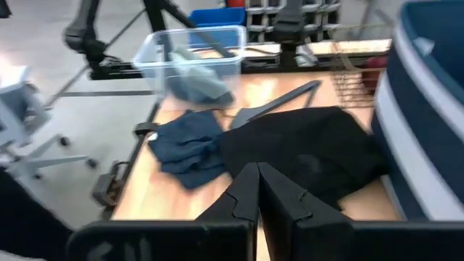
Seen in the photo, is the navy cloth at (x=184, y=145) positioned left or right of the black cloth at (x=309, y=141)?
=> left
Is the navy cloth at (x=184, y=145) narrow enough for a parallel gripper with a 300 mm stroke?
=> yep
